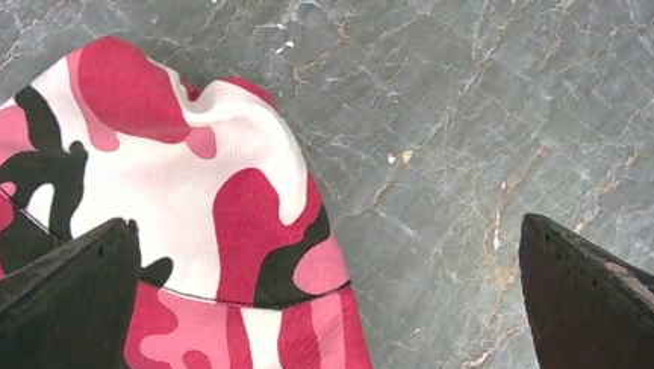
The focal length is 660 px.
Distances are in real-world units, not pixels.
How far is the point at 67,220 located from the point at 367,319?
0.463 ft

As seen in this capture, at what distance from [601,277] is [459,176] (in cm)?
21.5

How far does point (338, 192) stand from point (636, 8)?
0.181m

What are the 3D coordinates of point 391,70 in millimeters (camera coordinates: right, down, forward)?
(32, -56, 319)

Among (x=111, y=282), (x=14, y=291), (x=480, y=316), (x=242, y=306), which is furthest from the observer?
(x=480, y=316)

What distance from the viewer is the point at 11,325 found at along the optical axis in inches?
3.58

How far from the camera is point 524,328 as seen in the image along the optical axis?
315 mm

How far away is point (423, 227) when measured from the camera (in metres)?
0.315

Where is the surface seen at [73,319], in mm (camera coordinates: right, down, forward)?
(-43, 23, 112)

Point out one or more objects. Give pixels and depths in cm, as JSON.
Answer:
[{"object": "pink camouflage cloth", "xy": [183, 161], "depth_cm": 27.7}]

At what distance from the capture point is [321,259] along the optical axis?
284 mm

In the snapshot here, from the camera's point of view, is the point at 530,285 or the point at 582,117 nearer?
the point at 530,285

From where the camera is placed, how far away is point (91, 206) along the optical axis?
28.0cm

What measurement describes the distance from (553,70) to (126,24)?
21.2 centimetres

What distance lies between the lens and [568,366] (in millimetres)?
118

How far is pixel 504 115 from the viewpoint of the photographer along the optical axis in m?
0.321

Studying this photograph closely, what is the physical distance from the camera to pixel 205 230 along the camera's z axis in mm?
275

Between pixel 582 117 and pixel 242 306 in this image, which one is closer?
pixel 242 306
